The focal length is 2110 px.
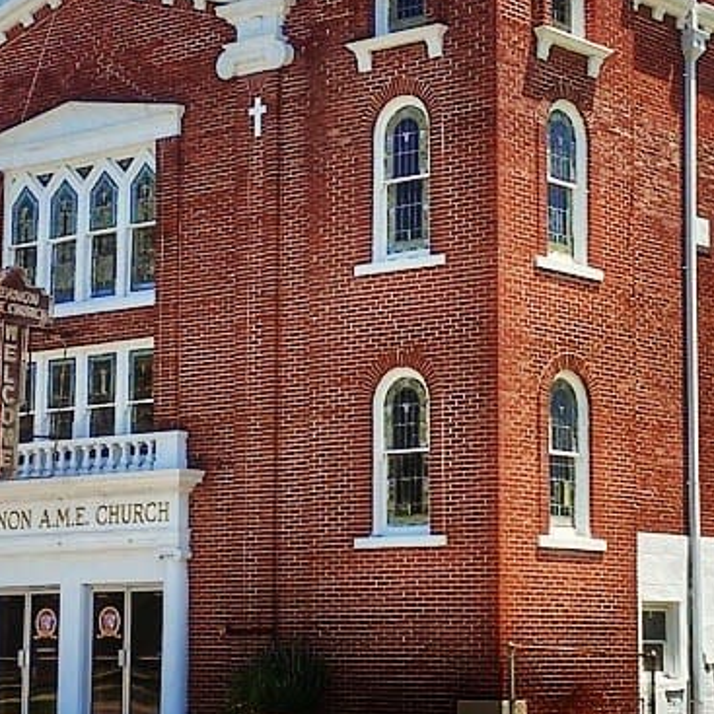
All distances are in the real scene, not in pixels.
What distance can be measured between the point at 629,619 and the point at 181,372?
6.67m

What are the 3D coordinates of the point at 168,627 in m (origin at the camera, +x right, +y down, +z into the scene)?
(-2.46, 3.52, 27.57)

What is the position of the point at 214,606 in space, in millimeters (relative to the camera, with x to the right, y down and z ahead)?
(-1832, 3208, 27276)

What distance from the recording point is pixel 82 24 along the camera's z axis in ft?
99.5

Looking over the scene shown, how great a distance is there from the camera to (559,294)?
2631cm

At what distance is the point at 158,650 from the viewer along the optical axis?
1107 inches

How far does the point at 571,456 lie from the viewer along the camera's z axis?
87.0 feet

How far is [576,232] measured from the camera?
26979mm

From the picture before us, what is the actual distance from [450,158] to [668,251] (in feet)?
13.9

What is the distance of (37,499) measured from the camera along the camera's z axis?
95.8 feet

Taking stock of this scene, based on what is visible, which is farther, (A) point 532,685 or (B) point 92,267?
(B) point 92,267

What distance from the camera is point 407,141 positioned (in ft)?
86.8

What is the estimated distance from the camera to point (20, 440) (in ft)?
99.6

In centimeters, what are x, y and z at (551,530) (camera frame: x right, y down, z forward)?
(237, 211, 2588)

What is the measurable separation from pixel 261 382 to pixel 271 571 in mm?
2413

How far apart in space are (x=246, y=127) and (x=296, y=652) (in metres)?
6.93

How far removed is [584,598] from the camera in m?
26.2

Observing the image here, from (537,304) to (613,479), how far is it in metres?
2.68

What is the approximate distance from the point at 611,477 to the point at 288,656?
4697mm
